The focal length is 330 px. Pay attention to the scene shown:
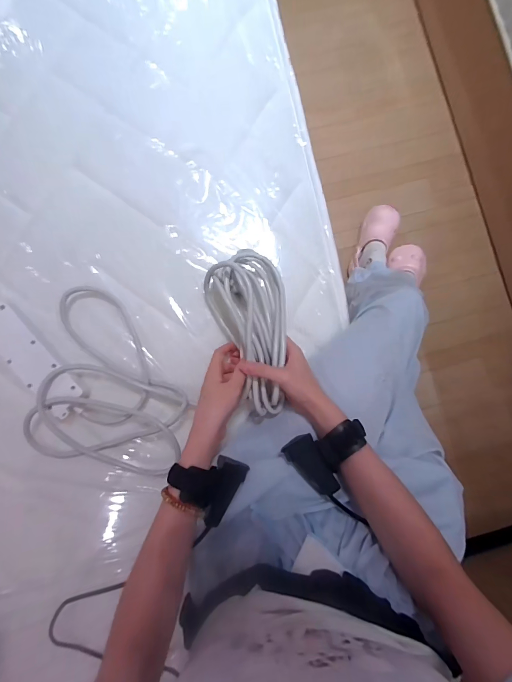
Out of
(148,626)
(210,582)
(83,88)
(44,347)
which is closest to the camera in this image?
(148,626)

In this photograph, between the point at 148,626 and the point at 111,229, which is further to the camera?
the point at 111,229

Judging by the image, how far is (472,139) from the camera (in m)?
0.99

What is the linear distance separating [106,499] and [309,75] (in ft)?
4.59

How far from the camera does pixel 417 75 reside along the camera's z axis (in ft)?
3.44

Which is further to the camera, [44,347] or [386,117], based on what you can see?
[386,117]

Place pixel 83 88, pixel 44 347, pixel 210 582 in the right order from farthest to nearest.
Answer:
pixel 83 88
pixel 44 347
pixel 210 582

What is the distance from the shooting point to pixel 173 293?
49.9 centimetres

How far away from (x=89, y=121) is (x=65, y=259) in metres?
0.23

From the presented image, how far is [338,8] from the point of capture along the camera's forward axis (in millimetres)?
1113

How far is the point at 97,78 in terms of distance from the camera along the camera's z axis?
1.734ft

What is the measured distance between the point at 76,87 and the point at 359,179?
3.218ft

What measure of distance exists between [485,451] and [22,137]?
1371 millimetres

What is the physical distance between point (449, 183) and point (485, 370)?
0.62m

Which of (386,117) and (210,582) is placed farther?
(386,117)

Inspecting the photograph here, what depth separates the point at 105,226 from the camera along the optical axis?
50.1 centimetres

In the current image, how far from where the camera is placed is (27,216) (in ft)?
1.64

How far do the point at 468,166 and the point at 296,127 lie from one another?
794 mm

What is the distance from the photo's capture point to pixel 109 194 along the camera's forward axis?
510 millimetres

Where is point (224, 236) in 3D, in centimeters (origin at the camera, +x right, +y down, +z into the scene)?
(-4.8, -16.1, 50.9)

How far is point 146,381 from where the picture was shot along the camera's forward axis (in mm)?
475

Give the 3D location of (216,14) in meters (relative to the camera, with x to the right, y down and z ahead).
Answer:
(-0.066, -0.544, 0.549)

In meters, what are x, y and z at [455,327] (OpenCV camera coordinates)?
(0.625, -0.043, 1.043)
